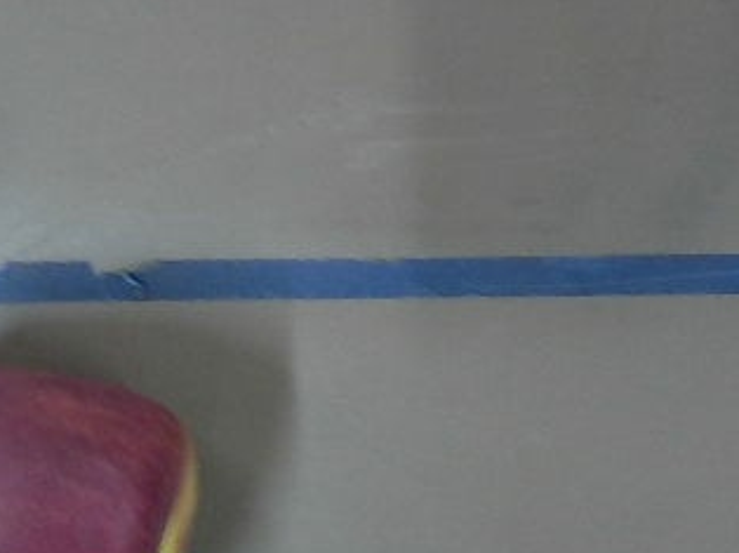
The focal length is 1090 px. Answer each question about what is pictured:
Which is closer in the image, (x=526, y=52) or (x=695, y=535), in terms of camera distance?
(x=526, y=52)

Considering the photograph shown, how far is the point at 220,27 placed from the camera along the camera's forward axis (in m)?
0.258

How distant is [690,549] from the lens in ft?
0.936

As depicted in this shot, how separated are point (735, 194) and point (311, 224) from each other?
10.4 cm

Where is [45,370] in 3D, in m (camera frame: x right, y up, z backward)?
(-0.080, -0.023, -0.270)

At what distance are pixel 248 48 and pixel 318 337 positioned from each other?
7.3cm

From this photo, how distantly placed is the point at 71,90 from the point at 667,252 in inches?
5.92

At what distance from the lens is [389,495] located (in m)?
0.279

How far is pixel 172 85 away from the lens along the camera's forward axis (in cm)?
26.0

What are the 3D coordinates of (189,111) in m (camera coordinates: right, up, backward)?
(-0.043, 0.040, -0.261)

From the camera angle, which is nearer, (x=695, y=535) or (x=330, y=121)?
(x=330, y=121)

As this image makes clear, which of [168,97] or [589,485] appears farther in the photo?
[589,485]

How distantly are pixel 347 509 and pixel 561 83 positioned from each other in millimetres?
118

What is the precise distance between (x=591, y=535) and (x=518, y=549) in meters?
0.019

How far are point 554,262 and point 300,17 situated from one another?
8.6 cm

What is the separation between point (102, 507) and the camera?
0.736ft

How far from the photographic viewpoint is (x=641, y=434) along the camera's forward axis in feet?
0.917

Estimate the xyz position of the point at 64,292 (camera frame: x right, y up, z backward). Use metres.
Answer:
(-0.075, -0.004, -0.267)

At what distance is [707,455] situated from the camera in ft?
0.923

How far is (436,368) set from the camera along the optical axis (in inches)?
10.80

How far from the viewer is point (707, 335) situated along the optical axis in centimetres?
27.6
